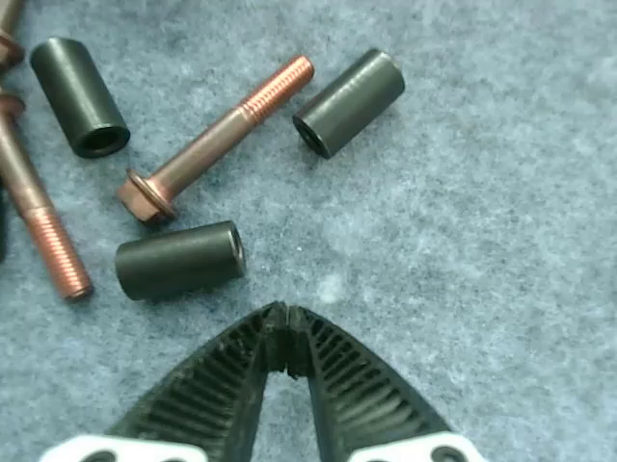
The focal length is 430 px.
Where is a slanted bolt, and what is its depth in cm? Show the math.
Position in the image: (217, 130)
Edge pixels: (128, 209), (288, 99)
Span in the image = √((288 - 128)² + (209 - 99)²) = 194 px
Actual span ≈ 6.1 cm
Depth = focal length × actual span / span in the image = 430 × 6.1 / 194 = 13.5 cm
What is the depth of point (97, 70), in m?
0.140
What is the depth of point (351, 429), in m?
0.081
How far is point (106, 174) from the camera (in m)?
0.142
